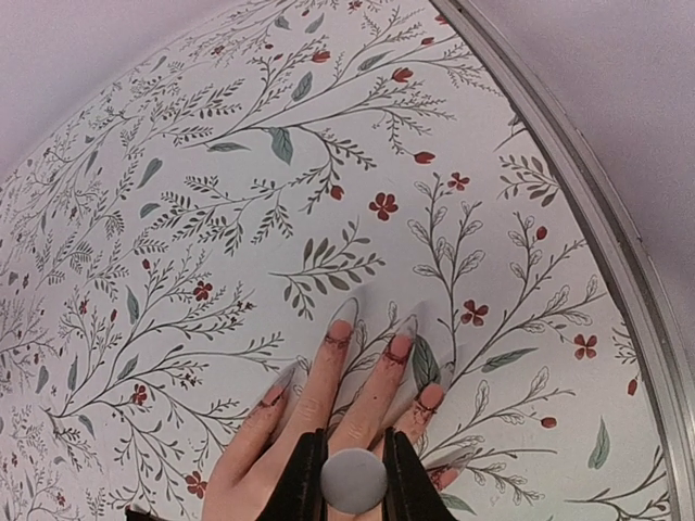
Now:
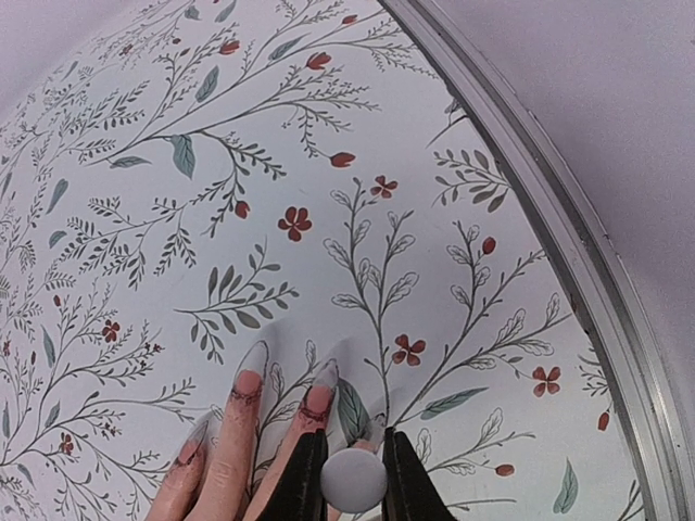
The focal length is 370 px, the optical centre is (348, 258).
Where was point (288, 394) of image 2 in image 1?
[369, 347]
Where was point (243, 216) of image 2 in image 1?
[338, 198]
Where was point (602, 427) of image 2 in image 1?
[631, 392]
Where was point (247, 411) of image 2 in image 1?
[338, 354]
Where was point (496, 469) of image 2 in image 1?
[542, 421]
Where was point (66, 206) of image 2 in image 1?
[160, 182]
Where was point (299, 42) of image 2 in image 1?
[384, 57]
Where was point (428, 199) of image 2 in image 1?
[494, 193]
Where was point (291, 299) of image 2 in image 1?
[378, 267]
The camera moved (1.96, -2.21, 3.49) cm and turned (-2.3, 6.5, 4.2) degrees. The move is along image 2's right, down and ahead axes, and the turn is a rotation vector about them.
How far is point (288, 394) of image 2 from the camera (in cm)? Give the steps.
Match in image 1: (369, 347)
Lens distortion: too large to triangulate
Depth by eye ≈ 15.6 cm
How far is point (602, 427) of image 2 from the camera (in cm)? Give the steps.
Match in image 1: (631, 392)
Lens distortion: too large to triangulate
Depth by eye ≈ 12.5 cm
